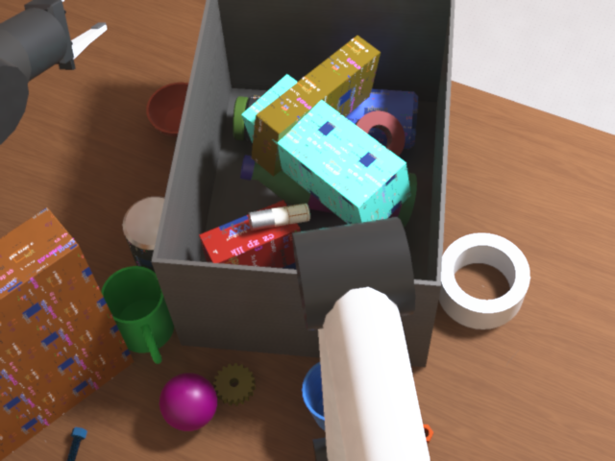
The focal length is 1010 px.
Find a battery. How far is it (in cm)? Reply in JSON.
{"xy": [279, 216], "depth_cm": 117.2}
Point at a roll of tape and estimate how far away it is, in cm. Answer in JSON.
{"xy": [493, 256], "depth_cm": 126.0}
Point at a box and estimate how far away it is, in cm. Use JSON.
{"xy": [324, 84], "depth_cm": 118.8}
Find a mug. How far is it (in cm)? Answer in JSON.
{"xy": [135, 303], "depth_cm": 126.6}
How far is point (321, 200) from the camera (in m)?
1.188
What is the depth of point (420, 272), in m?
1.276
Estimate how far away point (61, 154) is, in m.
1.387
